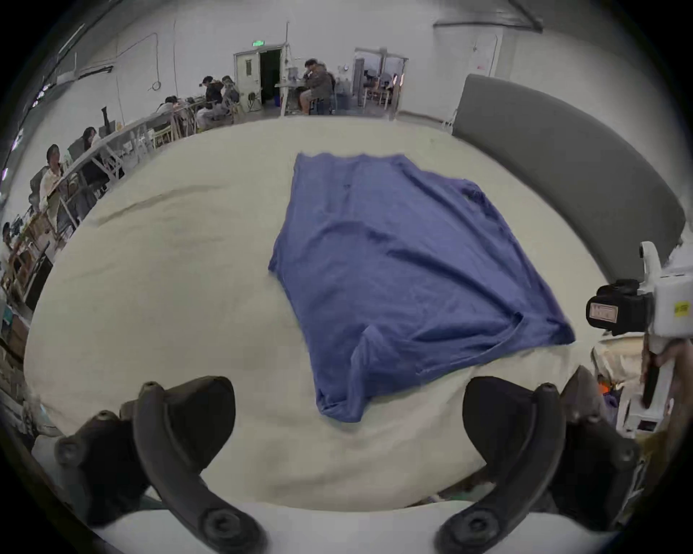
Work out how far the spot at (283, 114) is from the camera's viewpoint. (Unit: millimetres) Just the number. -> 3069
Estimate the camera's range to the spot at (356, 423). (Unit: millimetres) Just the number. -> 157
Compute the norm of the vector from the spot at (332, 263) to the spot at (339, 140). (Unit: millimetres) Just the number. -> 586
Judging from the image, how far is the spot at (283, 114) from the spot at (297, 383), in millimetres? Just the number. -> 4541
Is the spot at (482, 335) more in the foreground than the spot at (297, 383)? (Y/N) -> N
